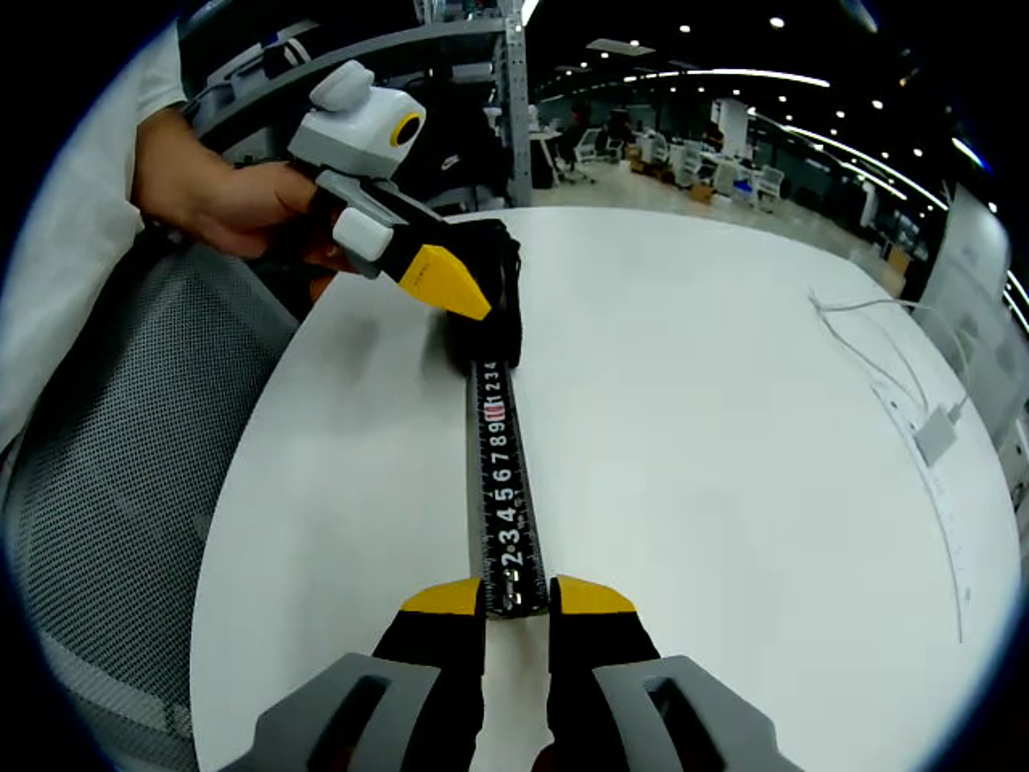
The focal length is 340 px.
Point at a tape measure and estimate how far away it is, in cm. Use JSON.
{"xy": [512, 562], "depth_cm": 11.3}
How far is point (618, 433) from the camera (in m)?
0.184
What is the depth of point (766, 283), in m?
0.318
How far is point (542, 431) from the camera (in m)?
0.186
